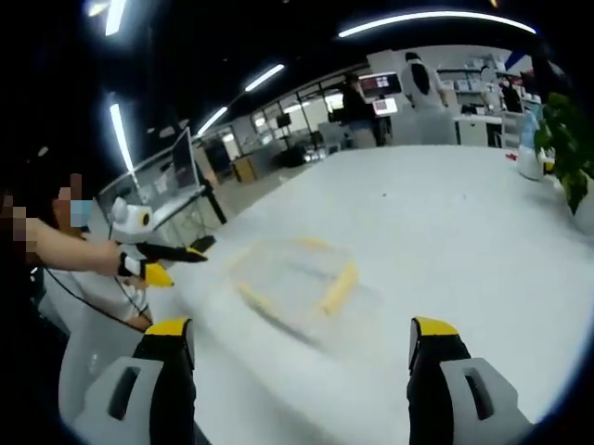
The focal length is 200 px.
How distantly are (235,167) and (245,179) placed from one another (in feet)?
1.377

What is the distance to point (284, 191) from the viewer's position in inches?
30.28

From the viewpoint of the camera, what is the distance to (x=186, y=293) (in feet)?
1.241

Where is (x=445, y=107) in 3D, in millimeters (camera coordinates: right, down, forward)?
(1610, -1342, 1403)

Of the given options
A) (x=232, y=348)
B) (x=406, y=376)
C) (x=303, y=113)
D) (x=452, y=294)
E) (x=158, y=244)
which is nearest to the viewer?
(x=406, y=376)

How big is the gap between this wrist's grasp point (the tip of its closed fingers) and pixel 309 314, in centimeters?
13.5

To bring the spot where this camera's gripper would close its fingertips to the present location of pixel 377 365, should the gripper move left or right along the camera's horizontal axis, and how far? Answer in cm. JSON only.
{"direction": "right", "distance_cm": 6.9}

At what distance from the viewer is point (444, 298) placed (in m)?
0.186

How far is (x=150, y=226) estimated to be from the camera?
28.3cm

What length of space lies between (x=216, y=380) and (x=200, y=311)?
0.524ft

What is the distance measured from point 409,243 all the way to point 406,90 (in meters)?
2.269

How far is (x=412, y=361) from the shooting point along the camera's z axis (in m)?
0.073

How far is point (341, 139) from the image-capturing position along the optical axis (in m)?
2.715

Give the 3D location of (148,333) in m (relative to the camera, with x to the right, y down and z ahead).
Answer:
(-0.077, 0.054, 0.068)

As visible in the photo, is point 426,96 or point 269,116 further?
point 269,116

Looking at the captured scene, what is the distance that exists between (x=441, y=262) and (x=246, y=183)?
4.921m

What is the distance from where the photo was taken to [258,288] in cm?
32.8

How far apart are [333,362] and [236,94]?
560.0 centimetres

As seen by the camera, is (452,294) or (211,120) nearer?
(452,294)

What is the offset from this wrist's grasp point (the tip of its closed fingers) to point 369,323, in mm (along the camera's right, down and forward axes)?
(72, 58, 78)

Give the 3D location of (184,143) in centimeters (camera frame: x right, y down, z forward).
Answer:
(-44.4, -32.7, 60.8)

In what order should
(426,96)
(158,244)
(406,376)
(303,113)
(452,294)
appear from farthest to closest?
(303,113) > (426,96) > (158,244) > (452,294) > (406,376)

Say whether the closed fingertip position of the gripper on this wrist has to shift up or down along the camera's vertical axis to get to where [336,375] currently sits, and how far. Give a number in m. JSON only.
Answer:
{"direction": "down", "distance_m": 0.101}

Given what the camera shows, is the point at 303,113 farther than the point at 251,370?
Yes

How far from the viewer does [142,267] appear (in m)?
0.211

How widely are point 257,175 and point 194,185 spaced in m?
4.226

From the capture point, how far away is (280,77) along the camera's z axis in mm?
4003
